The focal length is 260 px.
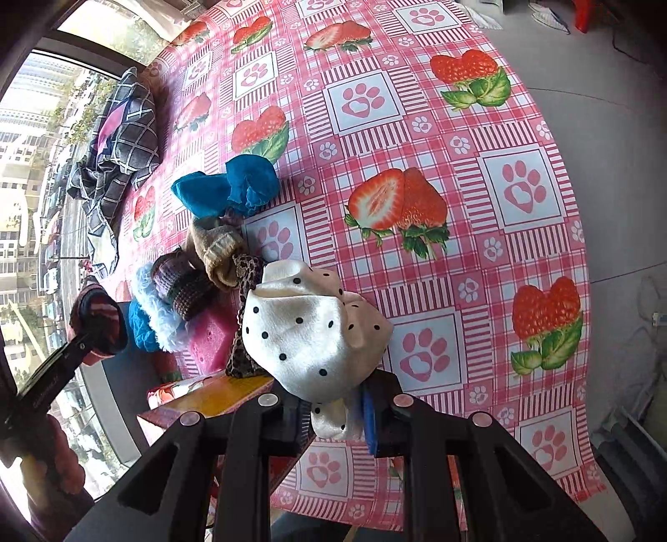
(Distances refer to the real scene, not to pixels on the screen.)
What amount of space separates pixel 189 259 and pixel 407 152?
0.788 ft

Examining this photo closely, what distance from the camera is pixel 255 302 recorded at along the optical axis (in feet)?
0.289

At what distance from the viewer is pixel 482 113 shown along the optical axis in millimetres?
171

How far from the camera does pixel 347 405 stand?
8.8 centimetres

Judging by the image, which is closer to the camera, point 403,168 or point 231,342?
point 403,168

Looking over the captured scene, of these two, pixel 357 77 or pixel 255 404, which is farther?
pixel 357 77

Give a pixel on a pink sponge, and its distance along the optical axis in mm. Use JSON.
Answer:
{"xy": [213, 334], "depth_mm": 249}

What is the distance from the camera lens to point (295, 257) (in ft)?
0.777

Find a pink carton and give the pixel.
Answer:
(209, 400)

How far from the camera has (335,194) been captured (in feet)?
0.728

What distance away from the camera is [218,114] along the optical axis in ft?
0.870

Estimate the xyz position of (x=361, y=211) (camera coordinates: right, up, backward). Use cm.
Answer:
(2.2, 6.3, -21.5)

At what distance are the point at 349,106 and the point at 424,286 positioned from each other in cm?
18.9

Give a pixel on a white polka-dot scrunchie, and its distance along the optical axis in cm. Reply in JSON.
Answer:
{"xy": [311, 338], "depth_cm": 8.0}

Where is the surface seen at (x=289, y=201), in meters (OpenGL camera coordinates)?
(-0.045, 0.080, -0.237)

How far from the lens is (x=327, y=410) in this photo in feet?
0.286

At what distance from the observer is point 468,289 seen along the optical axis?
0.191m

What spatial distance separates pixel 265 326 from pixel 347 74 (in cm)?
27.3

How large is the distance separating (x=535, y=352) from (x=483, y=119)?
0.216 meters

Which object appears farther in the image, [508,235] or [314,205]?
[314,205]
